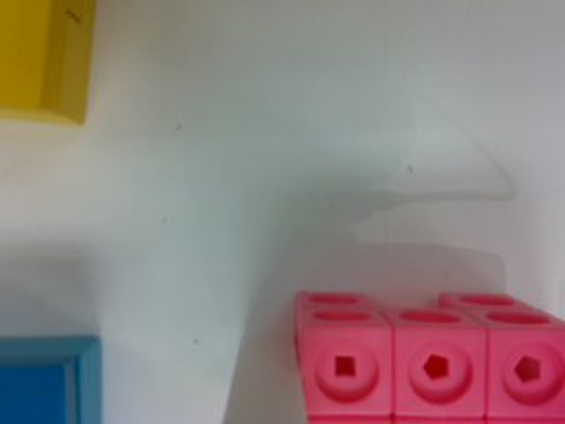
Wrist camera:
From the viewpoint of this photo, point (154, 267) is 145 millimetres away.
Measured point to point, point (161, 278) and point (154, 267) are 3 millimetres apart.
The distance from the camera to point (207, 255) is 145 millimetres.
